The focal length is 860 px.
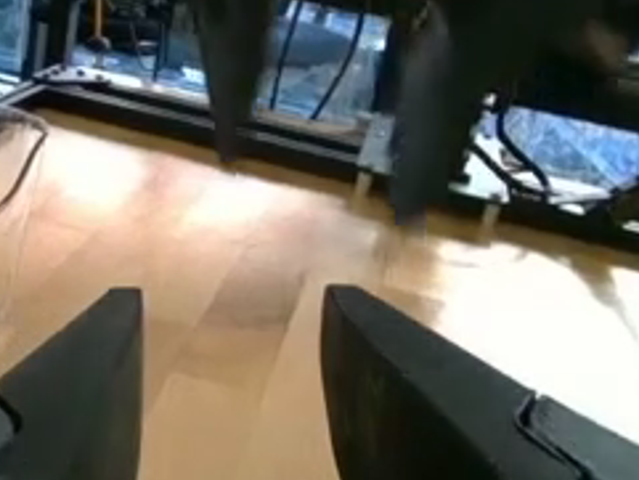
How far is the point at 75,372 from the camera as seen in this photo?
0.250ft

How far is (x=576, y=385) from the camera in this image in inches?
21.52

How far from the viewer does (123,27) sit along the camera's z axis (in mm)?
2553

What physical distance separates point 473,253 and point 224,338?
0.272 meters

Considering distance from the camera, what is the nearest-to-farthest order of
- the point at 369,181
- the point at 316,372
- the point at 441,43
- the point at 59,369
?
the point at 59,369 → the point at 441,43 → the point at 316,372 → the point at 369,181

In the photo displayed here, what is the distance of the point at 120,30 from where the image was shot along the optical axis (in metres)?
2.558

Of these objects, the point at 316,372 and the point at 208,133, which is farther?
the point at 208,133

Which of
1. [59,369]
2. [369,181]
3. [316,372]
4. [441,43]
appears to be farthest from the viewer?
[369,181]

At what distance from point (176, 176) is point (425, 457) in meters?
0.646

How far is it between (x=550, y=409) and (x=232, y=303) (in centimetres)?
46.1

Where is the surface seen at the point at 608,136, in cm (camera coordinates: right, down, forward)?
(37.0, -13.8, 120.6)

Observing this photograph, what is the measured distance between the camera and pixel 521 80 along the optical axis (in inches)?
10.46

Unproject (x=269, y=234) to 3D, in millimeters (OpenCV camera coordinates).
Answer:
(-40, -4, 642)

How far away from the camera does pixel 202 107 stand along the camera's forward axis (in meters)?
0.846

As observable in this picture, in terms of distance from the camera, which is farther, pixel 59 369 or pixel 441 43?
pixel 441 43

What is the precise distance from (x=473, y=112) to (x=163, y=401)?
23.4 centimetres

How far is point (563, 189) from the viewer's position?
82.4cm

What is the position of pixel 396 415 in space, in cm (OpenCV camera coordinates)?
(0.7, 1.6, 8.5)

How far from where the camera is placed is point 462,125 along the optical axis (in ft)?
0.860

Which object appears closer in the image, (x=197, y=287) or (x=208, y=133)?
(x=197, y=287)

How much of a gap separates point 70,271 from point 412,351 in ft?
1.504

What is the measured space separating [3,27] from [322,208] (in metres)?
3.060

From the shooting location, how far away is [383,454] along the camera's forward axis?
0.089m
